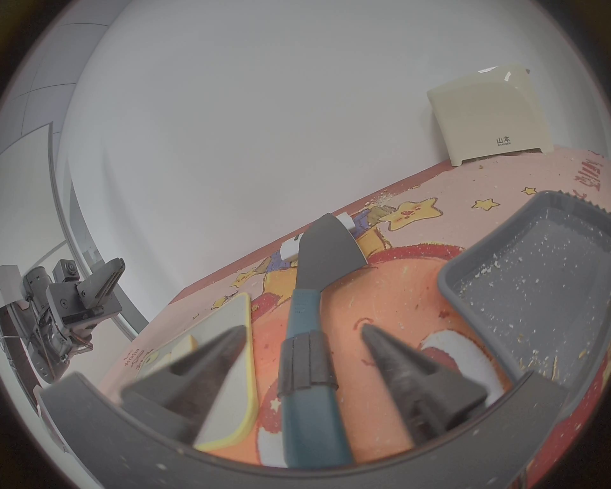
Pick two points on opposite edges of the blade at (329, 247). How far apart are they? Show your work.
Actual span ~ 5.9 cm
Opposite edges: (297, 267), (352, 235)
Span in the image = sqrt((352 - 297)**2 + (267 - 235)**2) = 64 px
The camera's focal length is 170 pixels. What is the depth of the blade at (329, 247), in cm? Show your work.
Depth = focal length * actual span / span in the image = 170 * 5.9 / 64 = 15.7 cm
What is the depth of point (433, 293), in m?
0.087
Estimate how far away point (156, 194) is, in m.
0.454
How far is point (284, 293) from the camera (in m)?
0.188
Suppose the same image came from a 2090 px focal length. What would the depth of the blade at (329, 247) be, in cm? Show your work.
Depth = focal length * actual span / span in the image = 2090 * 5.9 / 64 = 192.7 cm
